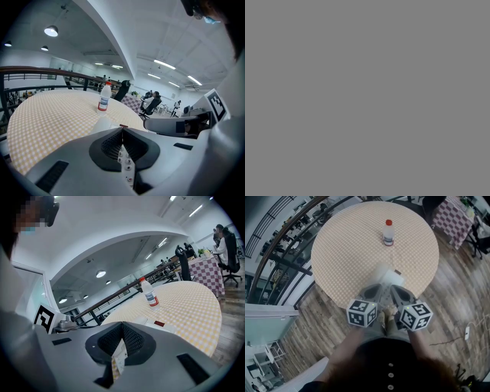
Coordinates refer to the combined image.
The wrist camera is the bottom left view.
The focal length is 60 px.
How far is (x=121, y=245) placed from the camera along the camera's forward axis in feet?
9.96

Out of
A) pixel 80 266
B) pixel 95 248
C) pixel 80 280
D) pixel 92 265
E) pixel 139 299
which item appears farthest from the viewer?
pixel 80 280

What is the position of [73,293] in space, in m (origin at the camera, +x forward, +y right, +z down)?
(3.424, -3.547, 0.065)

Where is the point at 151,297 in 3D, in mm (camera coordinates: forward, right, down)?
(316, 169, 28)

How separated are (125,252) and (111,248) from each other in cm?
143.8

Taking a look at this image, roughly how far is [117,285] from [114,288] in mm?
443

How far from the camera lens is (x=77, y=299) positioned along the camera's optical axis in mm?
3638

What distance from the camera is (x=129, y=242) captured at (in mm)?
3089

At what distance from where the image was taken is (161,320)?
0.23 meters

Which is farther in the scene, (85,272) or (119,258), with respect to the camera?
(119,258)

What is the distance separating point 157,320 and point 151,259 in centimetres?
750.9

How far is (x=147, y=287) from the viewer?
1.031ft

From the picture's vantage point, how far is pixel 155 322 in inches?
6.74

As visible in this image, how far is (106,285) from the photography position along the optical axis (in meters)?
5.67

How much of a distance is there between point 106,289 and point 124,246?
4.10 metres

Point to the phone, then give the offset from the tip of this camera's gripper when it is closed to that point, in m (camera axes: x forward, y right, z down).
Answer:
(155,324), offset (0.055, 0.117, 0.053)

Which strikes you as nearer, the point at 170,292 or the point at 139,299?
the point at 170,292

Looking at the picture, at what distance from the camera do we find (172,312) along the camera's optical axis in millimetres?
230
